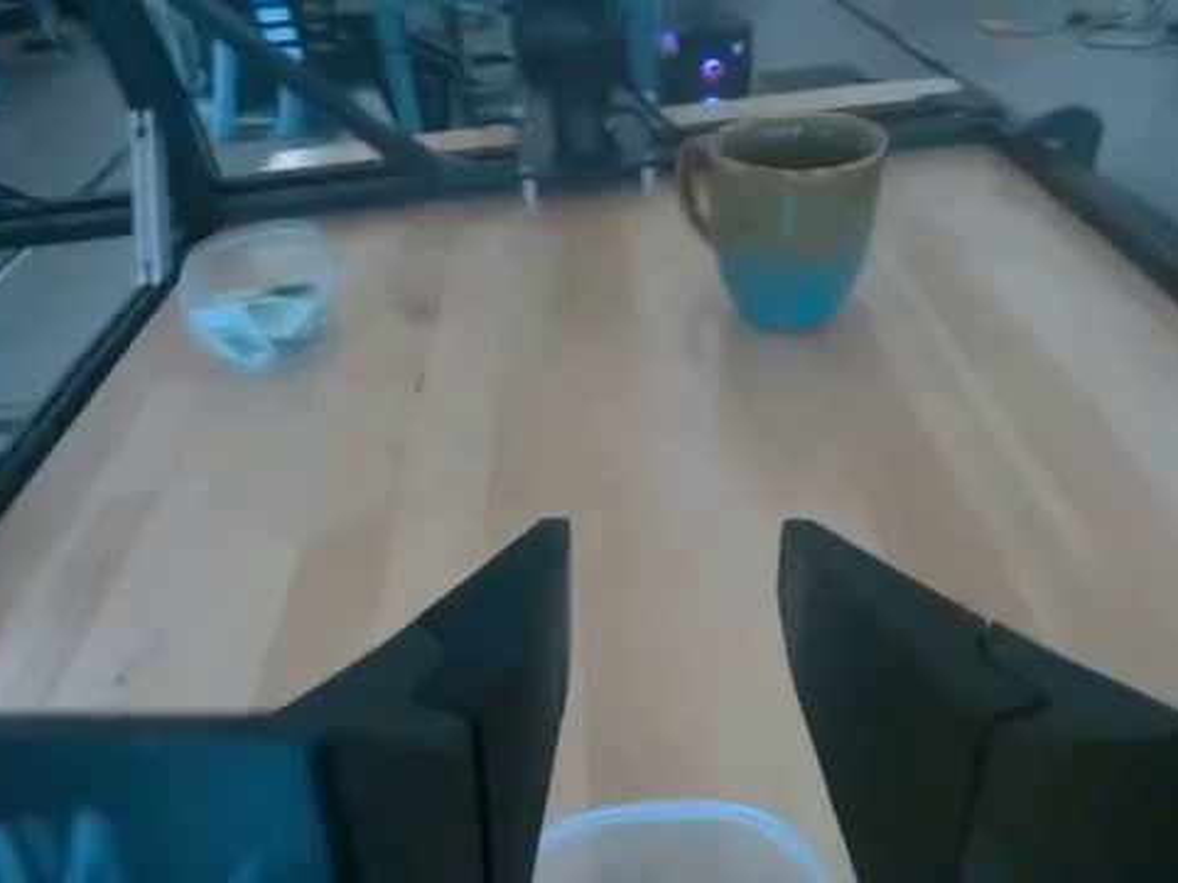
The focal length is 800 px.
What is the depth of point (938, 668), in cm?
6.6
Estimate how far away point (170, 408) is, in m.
0.511
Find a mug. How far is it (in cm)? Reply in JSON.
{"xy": [779, 175], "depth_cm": 43.5}
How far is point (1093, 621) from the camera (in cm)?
32.7
